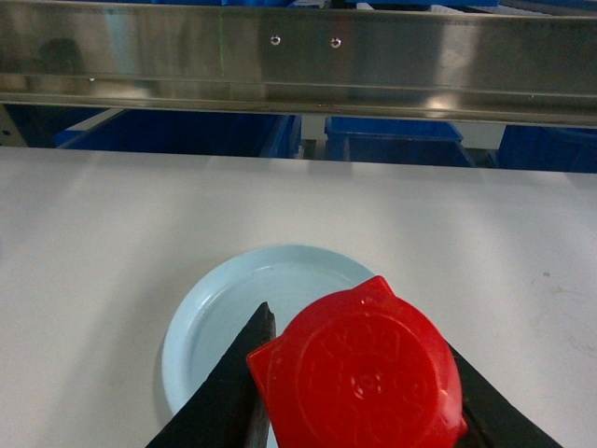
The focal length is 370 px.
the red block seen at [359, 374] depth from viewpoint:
6.2 cm
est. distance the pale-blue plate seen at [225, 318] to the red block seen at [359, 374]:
25.2 cm
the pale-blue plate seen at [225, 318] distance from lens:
29.8 cm
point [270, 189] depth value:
43.5 cm
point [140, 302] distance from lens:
31.5 cm
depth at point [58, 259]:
35.1 cm
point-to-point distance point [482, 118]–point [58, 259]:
46.3 cm
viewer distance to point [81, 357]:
27.9 cm
